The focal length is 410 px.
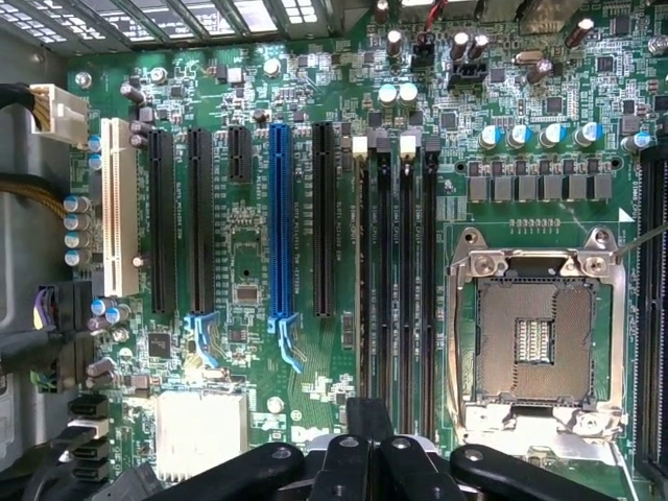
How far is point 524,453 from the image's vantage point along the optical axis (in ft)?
0.605

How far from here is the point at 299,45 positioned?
0.198m

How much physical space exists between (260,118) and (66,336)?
0.461ft

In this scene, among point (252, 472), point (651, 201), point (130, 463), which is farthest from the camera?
point (130, 463)

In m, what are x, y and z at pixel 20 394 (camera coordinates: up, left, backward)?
(-0.068, 0.154, -0.199)

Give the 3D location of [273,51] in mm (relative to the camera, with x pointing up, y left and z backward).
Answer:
(100, 29, -200)

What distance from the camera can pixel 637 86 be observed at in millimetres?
178

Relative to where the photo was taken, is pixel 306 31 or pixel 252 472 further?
pixel 306 31

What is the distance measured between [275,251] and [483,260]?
0.316ft

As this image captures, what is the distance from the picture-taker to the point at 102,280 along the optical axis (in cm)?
21.0

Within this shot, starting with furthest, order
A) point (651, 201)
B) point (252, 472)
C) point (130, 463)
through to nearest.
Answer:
point (130, 463) → point (651, 201) → point (252, 472)

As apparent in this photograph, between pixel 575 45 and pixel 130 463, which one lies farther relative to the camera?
pixel 130 463

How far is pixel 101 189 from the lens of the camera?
0.686 ft

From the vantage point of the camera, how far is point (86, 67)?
21.2 centimetres

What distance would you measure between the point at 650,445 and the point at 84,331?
0.894 feet

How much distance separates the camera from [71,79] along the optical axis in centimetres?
21.3

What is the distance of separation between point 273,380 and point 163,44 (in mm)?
177

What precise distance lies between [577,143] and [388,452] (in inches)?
6.34

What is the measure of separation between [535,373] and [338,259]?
10.5 centimetres

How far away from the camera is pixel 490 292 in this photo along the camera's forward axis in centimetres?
18.9

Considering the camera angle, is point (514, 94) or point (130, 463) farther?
point (130, 463)

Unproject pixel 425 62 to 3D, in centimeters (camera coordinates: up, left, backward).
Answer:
(8.7, -4.1, -18.4)

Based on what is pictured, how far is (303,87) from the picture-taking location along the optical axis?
19.8cm
